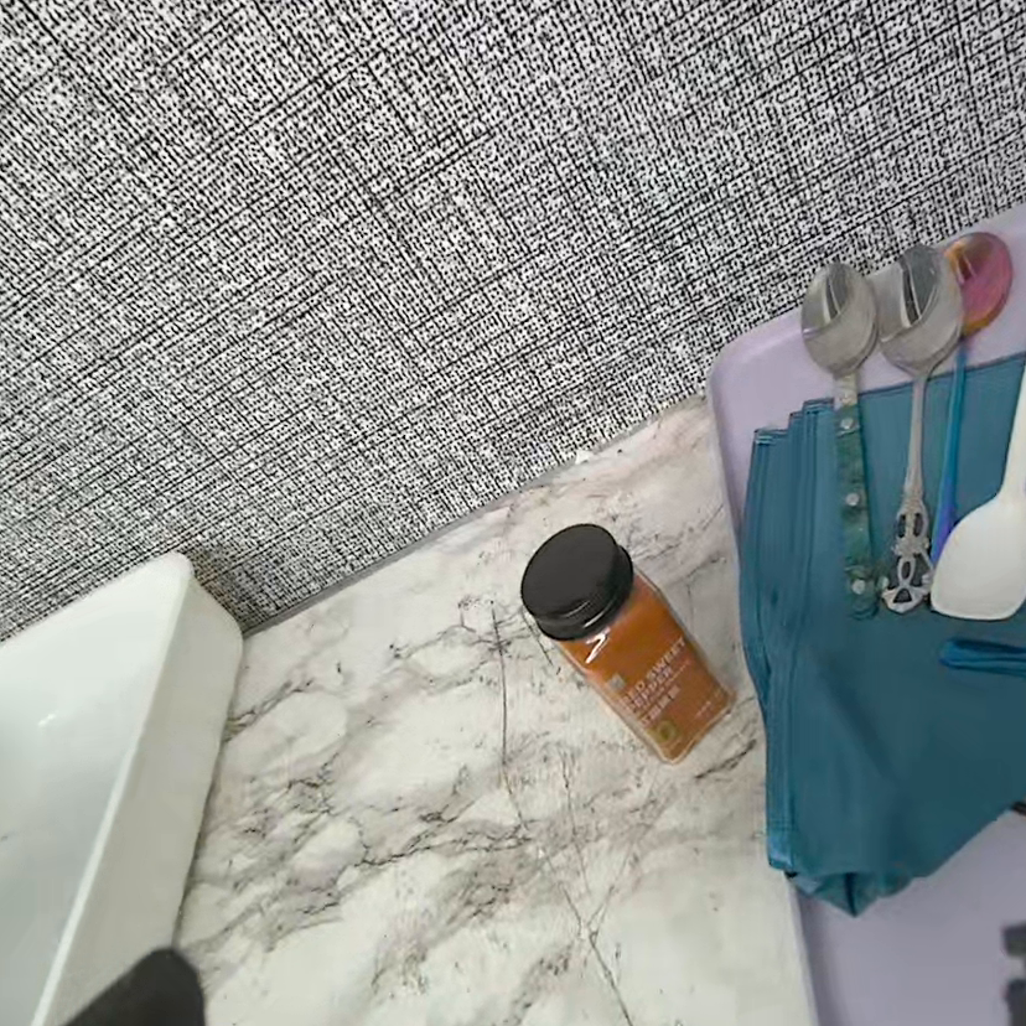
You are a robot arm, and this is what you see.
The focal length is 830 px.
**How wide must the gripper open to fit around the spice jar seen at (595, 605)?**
4.2 centimetres

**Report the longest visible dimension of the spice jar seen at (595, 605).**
10.8 centimetres

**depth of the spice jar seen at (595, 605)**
31.3 centimetres

